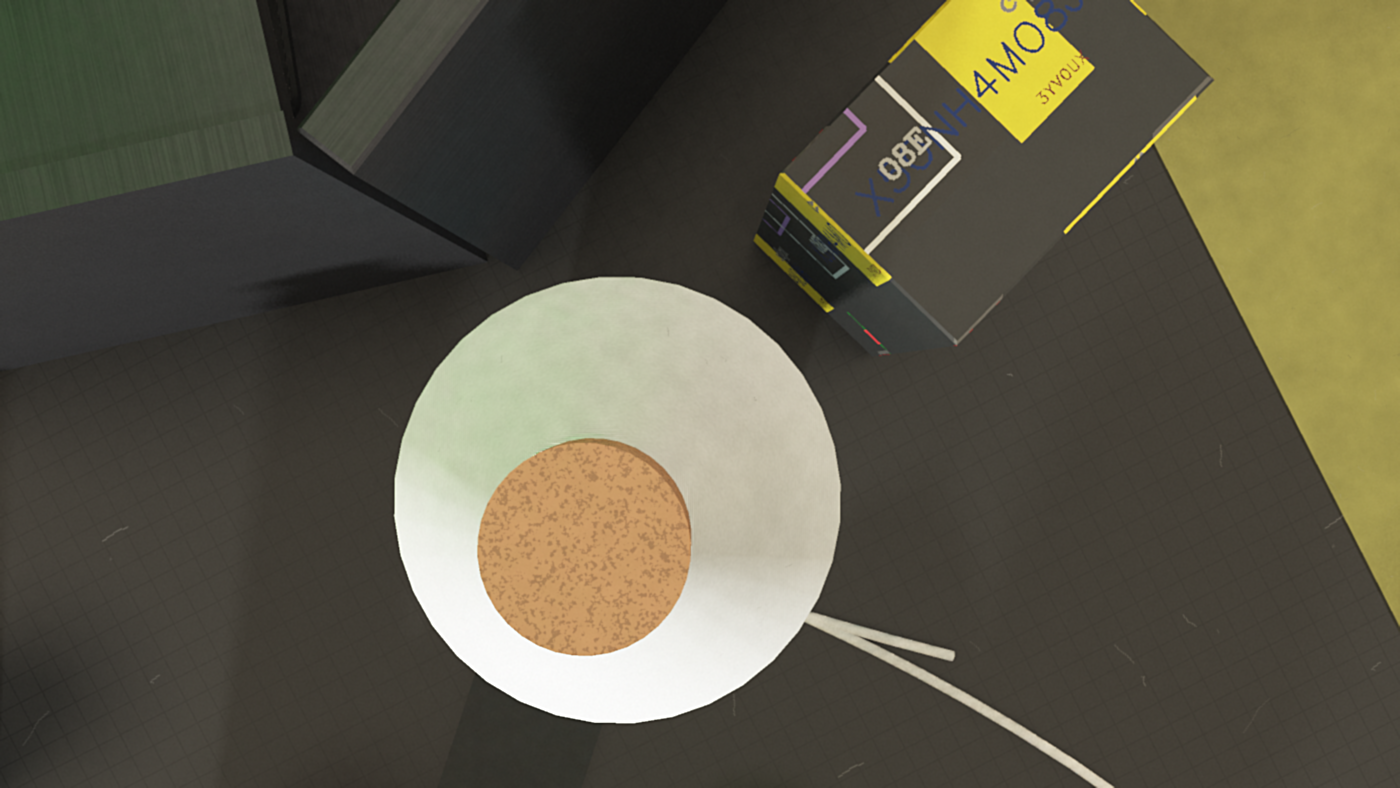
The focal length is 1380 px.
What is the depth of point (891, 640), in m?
0.501
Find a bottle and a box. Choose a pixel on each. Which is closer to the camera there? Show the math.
Bottle: at (617, 499), depth ~ 19.3 cm
Box: at (971, 162), depth ~ 33.6 cm
Comparison: 19.3 < 33.6
Answer: bottle
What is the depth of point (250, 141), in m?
0.262
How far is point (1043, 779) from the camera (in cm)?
50.5
